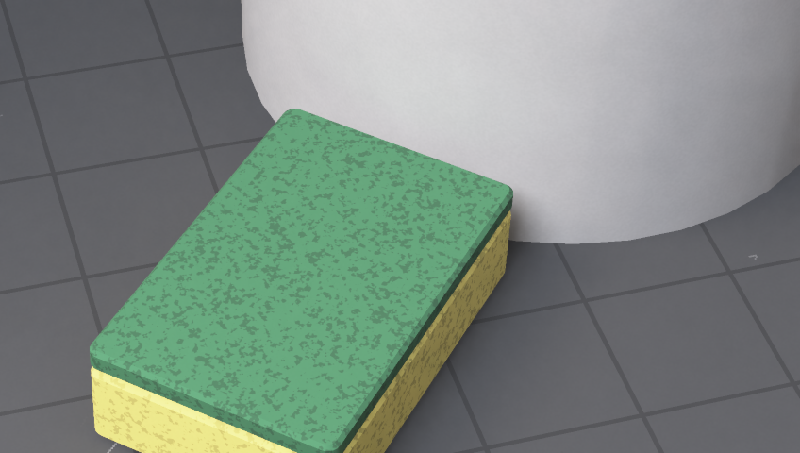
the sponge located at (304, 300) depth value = 52.2 centimetres.
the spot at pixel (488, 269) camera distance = 55.4 centimetres.
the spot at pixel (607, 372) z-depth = 54.9 centimetres.
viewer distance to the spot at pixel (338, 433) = 49.3 centimetres.
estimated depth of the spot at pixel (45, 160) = 59.4 centimetres.
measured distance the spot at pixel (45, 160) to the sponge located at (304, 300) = 10.6 centimetres.
